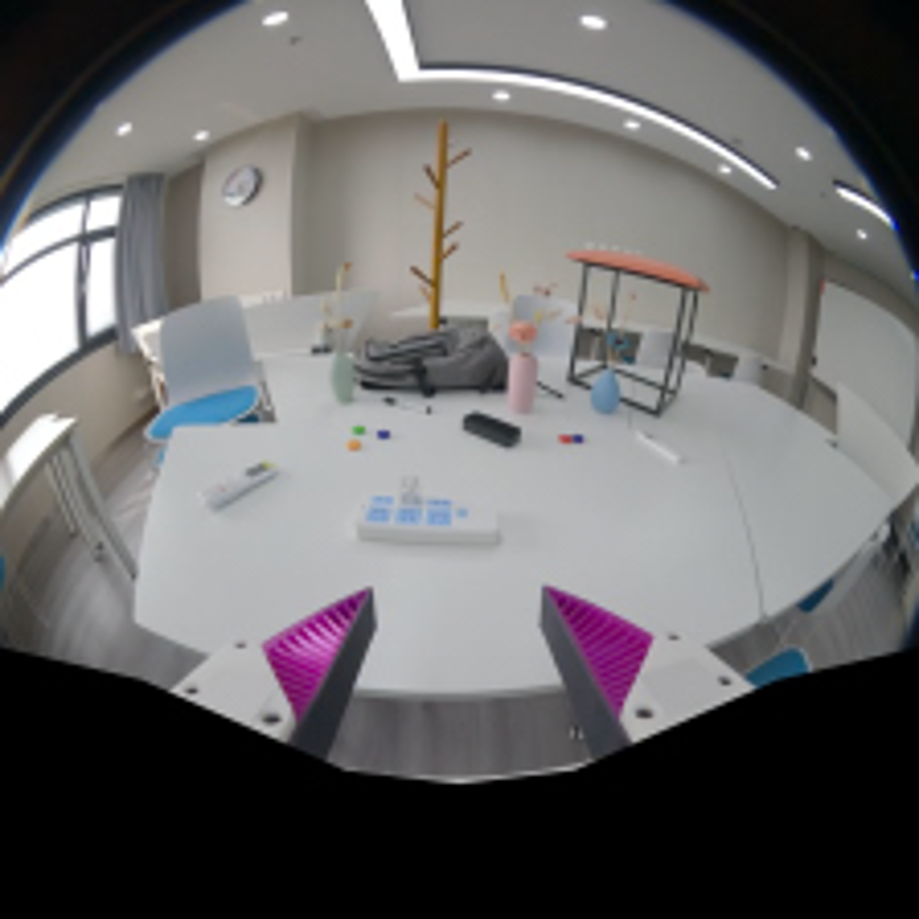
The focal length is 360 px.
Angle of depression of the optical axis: 32°
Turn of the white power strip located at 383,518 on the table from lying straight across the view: 1°
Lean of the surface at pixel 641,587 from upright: 90°
